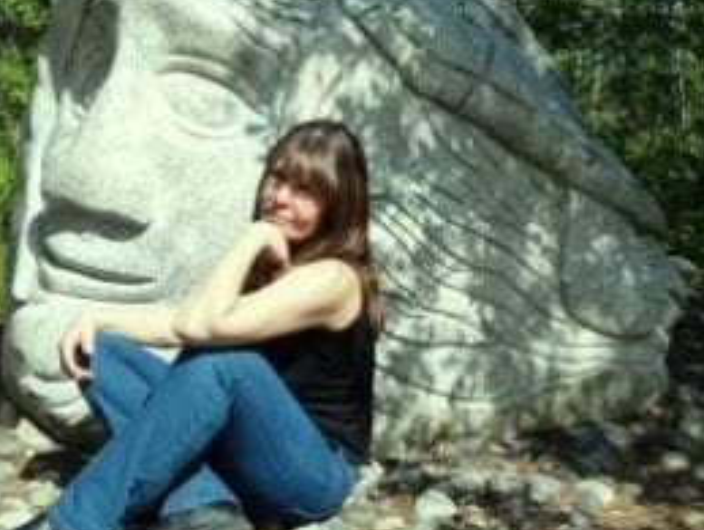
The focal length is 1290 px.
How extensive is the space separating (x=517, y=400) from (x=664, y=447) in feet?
2.09

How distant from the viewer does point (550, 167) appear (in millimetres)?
5335

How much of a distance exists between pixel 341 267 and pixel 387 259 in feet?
3.41

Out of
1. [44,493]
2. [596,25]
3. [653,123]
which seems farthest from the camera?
[653,123]

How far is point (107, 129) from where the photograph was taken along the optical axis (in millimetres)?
4723

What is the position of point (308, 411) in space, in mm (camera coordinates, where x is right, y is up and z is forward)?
(-141, -470, 4130)

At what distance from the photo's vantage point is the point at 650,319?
5567mm

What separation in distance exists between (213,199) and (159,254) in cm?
28

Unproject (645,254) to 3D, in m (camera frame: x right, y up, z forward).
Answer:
(1.27, 0.05, 5.66)

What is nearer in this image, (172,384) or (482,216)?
(172,384)

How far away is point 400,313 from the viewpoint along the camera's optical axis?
5.01m

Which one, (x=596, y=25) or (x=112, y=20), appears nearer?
(x=112, y=20)

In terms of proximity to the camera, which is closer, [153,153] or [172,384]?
[172,384]

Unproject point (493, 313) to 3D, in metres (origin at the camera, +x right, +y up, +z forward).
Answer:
(0.56, -0.20, 5.21)

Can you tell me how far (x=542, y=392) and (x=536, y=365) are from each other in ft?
0.37

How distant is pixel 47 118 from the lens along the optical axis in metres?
5.37

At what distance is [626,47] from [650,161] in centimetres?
673

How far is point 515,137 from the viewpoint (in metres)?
5.21

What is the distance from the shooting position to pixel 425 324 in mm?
5048

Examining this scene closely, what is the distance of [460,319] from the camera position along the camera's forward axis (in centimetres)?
513

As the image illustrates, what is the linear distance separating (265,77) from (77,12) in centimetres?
91

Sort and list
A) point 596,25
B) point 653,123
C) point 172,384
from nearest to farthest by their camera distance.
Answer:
point 172,384
point 596,25
point 653,123

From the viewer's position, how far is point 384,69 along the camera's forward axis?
16.3 feet
